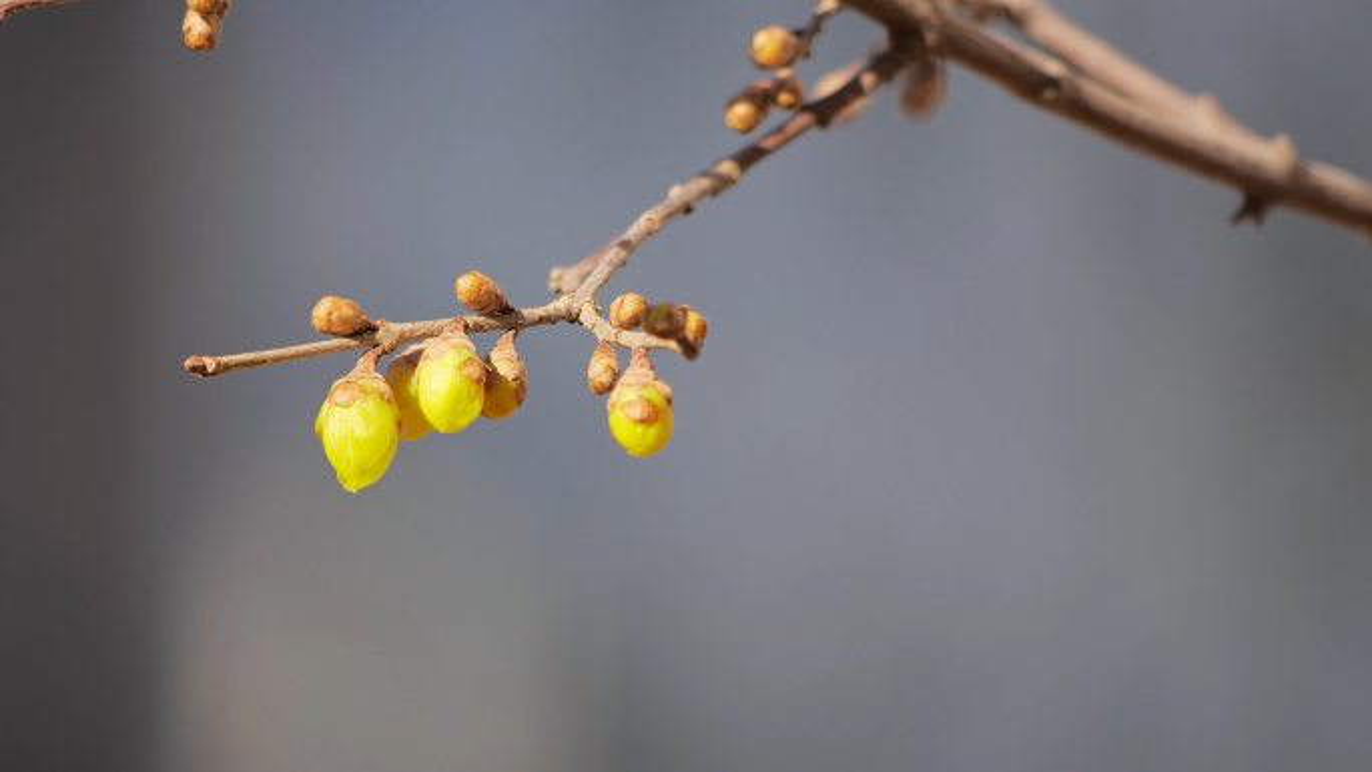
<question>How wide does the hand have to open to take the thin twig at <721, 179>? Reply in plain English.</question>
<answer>A grasp on the thin twig at <721, 179> requires a jaw opening of about 3 mm.</answer>
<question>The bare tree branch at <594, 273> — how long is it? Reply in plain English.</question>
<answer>The longest visible dimension of the bare tree branch at <594, 273> is 82 mm.</answer>
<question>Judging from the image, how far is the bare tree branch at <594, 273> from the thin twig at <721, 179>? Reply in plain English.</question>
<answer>The direct distance between the bare tree branch at <594, 273> and the thin twig at <721, 179> works out to 25 mm.</answer>
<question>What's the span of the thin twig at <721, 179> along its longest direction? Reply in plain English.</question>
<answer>Lengthwise, the thin twig at <721, 179> comes in at around 48 mm.</answer>
